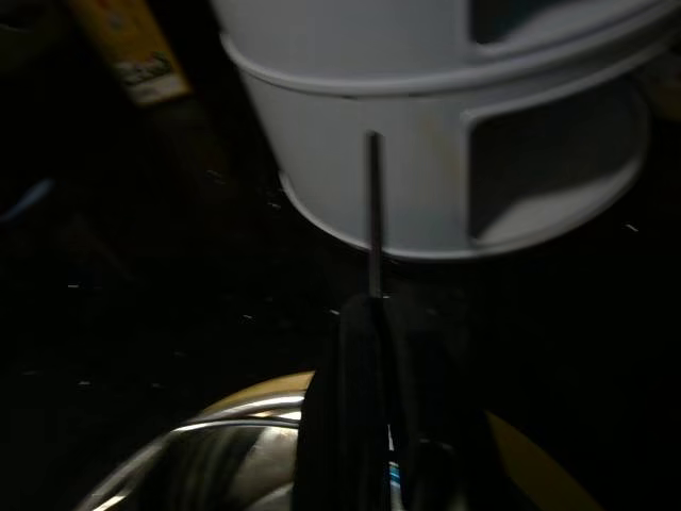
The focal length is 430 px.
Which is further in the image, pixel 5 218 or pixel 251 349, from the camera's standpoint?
pixel 5 218

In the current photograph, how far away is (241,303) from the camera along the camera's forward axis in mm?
242

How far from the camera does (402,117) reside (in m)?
0.154

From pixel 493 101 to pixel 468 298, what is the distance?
101 millimetres

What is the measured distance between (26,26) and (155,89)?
0.333ft

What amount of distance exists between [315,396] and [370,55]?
0.108 metres

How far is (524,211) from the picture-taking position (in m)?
0.210

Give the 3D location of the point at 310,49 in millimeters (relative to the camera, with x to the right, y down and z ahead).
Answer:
(-11, -68, 149)

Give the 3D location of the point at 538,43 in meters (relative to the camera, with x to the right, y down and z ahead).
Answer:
(0.060, -0.063, 0.133)

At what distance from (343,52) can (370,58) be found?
0.010 m

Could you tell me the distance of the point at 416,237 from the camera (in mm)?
214

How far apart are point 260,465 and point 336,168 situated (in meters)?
0.122

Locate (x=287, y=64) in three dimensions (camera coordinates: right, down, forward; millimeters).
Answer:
(-20, -68, 162)

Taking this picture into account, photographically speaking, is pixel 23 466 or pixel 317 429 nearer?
pixel 317 429

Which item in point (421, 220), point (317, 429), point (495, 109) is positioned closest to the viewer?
point (317, 429)

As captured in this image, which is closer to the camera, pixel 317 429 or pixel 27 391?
pixel 317 429

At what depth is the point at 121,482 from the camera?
5.65 inches

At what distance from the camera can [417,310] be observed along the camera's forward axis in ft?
0.709

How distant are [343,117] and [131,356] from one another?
0.571 feet

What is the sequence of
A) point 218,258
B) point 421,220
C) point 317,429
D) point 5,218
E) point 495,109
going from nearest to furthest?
point 317,429 → point 495,109 → point 421,220 → point 218,258 → point 5,218

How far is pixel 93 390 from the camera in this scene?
0.745 ft

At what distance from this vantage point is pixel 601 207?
8.34 inches

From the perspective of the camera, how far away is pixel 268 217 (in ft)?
0.926
